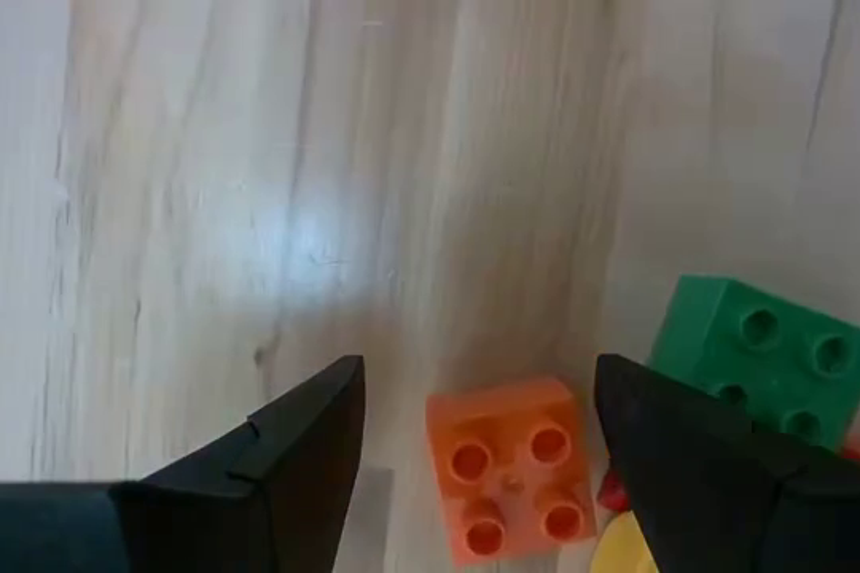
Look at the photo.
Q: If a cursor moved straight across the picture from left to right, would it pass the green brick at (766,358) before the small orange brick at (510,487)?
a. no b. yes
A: a
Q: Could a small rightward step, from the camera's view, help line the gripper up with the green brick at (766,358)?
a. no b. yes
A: b
